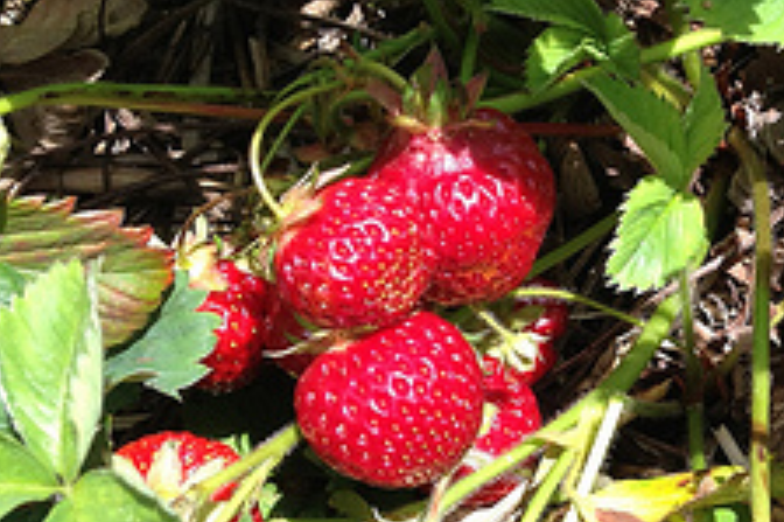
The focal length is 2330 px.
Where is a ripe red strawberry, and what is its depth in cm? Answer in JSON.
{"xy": [474, 201], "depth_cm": 41.3}
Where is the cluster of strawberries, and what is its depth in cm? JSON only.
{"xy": [393, 299], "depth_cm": 40.7}
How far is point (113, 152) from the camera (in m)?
0.488
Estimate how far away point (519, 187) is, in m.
0.419
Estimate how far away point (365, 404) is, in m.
0.401
